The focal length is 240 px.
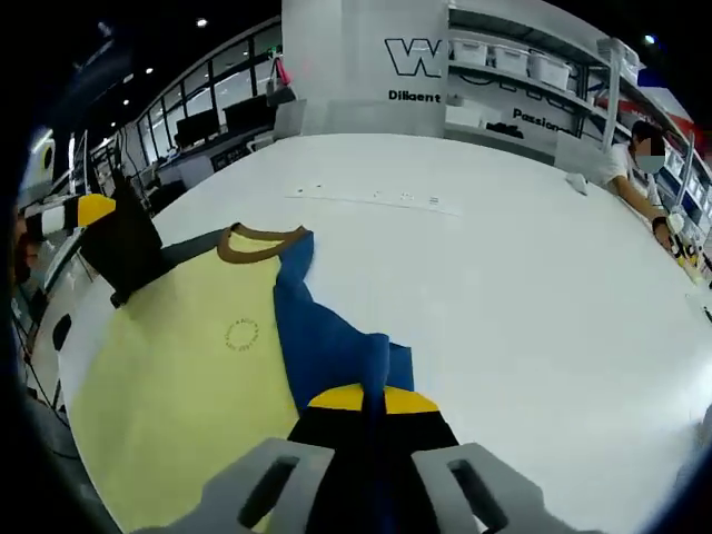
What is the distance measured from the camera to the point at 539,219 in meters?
0.308

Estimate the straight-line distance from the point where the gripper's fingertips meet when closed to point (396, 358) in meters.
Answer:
0.032

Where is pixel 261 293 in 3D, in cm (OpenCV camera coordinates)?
(-10.5, 1.4, 21.3)

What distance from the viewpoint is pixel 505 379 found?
143 mm

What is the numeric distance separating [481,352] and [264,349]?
0.172 m

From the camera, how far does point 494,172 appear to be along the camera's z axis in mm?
461

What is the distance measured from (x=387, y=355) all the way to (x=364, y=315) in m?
0.088

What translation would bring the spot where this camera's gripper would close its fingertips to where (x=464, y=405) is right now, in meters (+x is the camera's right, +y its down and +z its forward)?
(0.053, 0.031, 0.007)

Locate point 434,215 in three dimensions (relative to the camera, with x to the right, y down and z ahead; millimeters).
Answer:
(89, -87, 306)

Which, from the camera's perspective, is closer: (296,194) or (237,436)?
(237,436)

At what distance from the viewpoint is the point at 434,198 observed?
0.346m

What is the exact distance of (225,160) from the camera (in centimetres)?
164.5

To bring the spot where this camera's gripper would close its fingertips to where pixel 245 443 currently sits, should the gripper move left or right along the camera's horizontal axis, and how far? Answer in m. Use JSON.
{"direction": "left", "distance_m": 0.097}

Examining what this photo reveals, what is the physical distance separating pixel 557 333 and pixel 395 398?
0.180m

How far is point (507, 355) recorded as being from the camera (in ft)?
0.515

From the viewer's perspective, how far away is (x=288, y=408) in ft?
0.448

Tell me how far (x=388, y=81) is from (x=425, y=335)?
8.528ft

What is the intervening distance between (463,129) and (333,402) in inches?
77.28

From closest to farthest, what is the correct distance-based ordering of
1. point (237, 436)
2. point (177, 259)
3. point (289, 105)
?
point (237, 436)
point (177, 259)
point (289, 105)

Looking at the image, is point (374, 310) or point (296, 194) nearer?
point (374, 310)

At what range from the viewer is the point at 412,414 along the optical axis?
0.077 m

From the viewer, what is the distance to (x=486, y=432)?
0.118 metres

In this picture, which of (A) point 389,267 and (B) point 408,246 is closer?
(A) point 389,267

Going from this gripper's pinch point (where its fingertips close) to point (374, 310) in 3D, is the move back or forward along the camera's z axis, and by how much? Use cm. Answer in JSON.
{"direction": "forward", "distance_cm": 6.9}

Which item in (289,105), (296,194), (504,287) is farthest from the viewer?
(289,105)

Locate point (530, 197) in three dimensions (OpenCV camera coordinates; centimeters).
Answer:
(32.2, -16.3, 37.0)

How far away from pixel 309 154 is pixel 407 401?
680 mm
